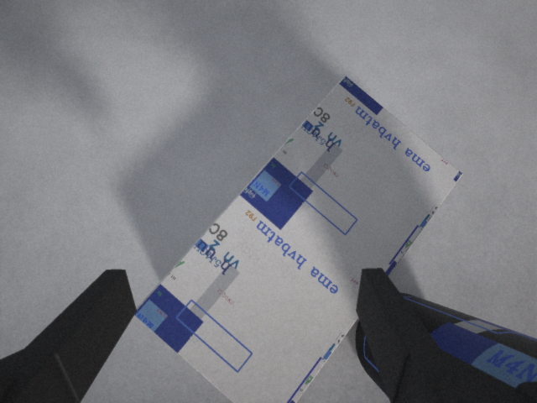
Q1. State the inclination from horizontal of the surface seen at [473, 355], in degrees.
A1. 90

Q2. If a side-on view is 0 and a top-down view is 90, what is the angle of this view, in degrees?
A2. 81

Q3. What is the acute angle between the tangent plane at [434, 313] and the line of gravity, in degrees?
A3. 0

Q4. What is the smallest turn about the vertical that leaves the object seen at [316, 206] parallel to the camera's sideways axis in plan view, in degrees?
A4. 50

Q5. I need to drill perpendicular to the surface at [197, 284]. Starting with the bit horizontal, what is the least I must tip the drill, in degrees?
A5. 90

